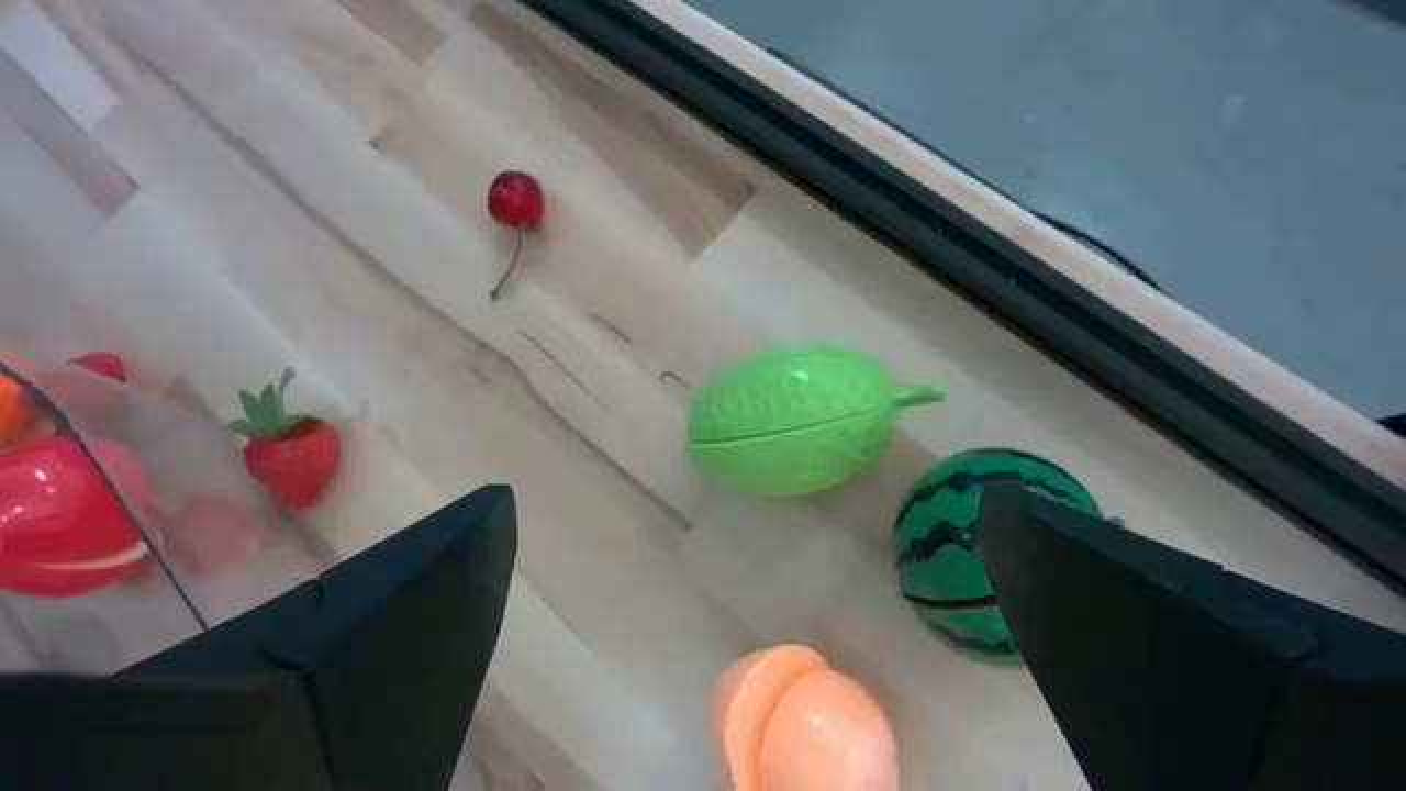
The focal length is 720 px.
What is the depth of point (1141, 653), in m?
0.075
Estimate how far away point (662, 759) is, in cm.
24.2
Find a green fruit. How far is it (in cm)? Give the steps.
Position in the image: (802, 418)
Edges: (688, 419), (895, 419)
Apparent size = 895 − 688 = 207 px
Physical size ≈ 6.6 cm
Distance = focal length × physical size ÷ apparent size = 720 × 6.6 ÷ 207 = 23.0 cm
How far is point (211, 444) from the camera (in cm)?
30.4
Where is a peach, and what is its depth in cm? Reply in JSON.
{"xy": [802, 715], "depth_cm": 20.3}
